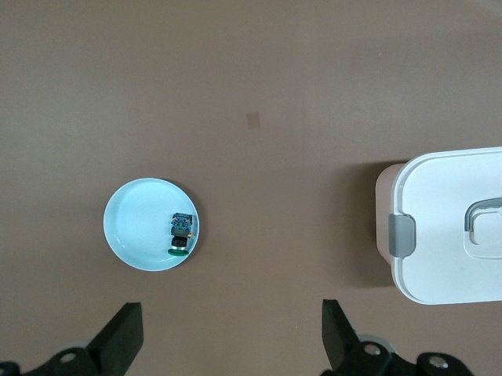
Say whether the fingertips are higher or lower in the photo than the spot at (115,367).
higher

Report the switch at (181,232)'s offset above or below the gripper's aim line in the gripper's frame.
5.1 centimetres down

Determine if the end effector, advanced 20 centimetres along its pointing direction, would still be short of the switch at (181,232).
yes

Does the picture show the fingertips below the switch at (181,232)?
yes

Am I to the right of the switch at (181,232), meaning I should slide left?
yes

